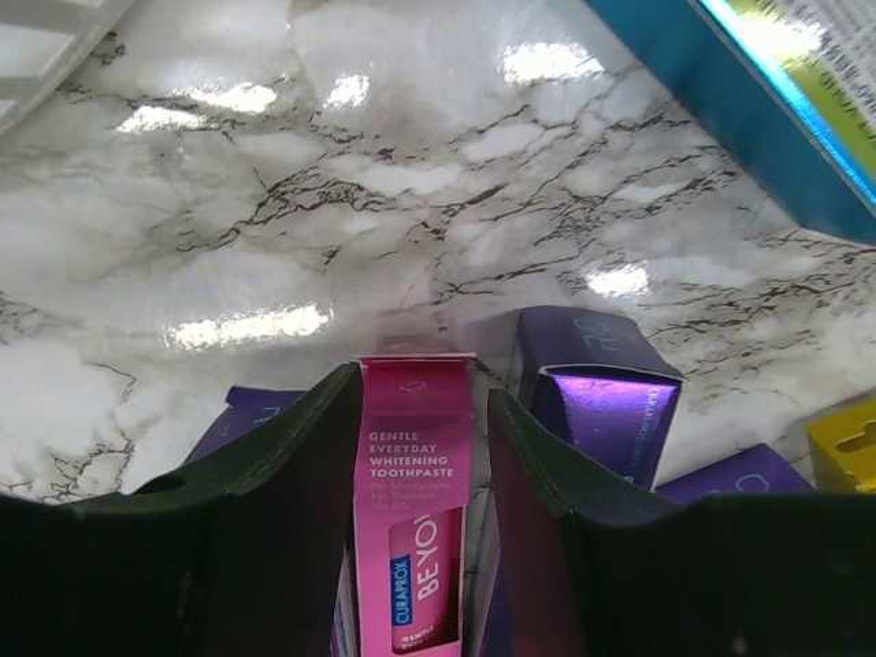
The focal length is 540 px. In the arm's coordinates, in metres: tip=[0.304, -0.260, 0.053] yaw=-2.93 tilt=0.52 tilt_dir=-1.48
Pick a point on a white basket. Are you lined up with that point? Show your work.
White basket: pixel (47, 34)
Going straight down, the gripper lands at: (417, 376)
Gap right in the image ~ -0.081 m
Gap up in the image ~ 0.092 m
Image right, in the arm's axes = (cos(yaw), sin(yaw)) = (cos(-2.93), sin(-2.93)) = (-0.978, -0.210)
Image up, in the arm's axes = (-sin(yaw), cos(yaw)) = (0.210, -0.978)
Move = gap right * image right + gap up * image up = -0.081 * (-0.978, -0.210) + 0.092 * (0.210, -0.978) = (0.099, -0.073) m
Goal = tip + move = (0.304, -0.260) + (0.099, -0.073) = (0.403, -0.333) m
Distance to move = sqrt(0.099**2 + (-0.073)**2) = 0.123 m
Lined up (within 0.02 m)? 0.123 >= 0.02, so no
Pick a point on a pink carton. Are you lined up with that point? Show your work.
Pink carton: pixel (415, 434)
Going straight down, the gripper lands at: (417, 376)
Gap right in the image ~ -0.001 m
Gap up in the image ~ -0.013 m
Image right, in the arm's axes = (cos(yaw), sin(yaw)) = (cos(-2.93), sin(-2.93)) = (-0.978, -0.210)
Image up, in the arm's axes = (-sin(yaw), cos(yaw)) = (0.210, -0.978)
Move = gap right * image right + gap up * image up = -0.001 * (-0.978, -0.210) + (-0.013) * (0.210, -0.978) = (-0.002, 0.013) m
Goal = tip + move = (0.304, -0.260) + (-0.002, 0.013) = (0.302, -0.247) m
Distance to move = sqrt((-0.002)**2 + 0.013**2) = 0.013 m
Lined up (within 0.02 m)? 0.013 < 0.02, so yes
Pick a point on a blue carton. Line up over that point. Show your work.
Blue carton: pixel (774, 74)
Going straight down, the gripper lands at: (417, 376)
Gap right in the image ~ 0.082 m
Gap up in the image ~ 0.083 m
Image right, in the arm's axes = (cos(yaw), sin(yaw)) = (cos(-2.93), sin(-2.93)) = (-0.978, -0.210)
Image up, in the arm's axes = (-sin(yaw), cos(yaw)) = (0.210, -0.978)
Move = gap right * image right + gap up * image up = 0.082 * (-0.978, -0.210) + 0.083 * (0.210, -0.978) = (-0.063, -0.098) m
Goal = tip + move = (0.304, -0.260) + (-0.063, -0.098) = (0.241, -0.358) m
Distance to move = sqrt((-0.063)**2 + (-0.098)**2) = 0.117 m
Already lined up (within 0.02 m)? 0.117 >= 0.02, so no
